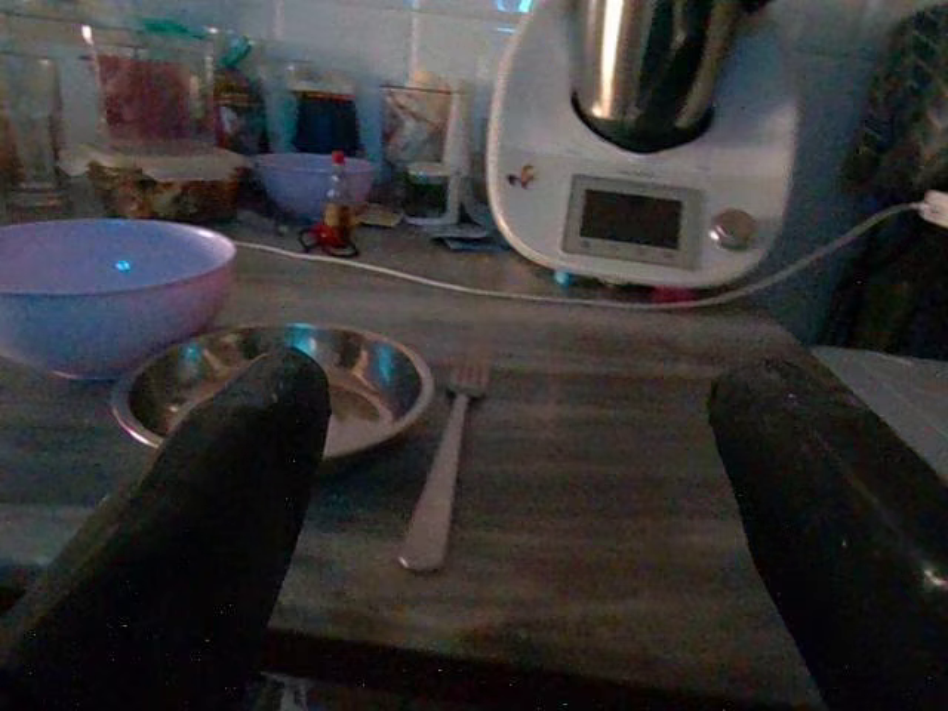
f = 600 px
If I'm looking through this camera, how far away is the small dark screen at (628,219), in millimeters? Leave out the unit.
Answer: 545
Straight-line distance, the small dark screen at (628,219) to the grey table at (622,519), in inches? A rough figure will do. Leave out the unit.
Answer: 14
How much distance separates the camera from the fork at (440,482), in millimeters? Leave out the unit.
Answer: 255
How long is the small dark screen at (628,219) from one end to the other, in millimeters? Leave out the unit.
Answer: 87
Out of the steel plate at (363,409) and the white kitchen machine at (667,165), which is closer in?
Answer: steel plate
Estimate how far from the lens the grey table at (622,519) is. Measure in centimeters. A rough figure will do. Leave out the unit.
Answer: 24
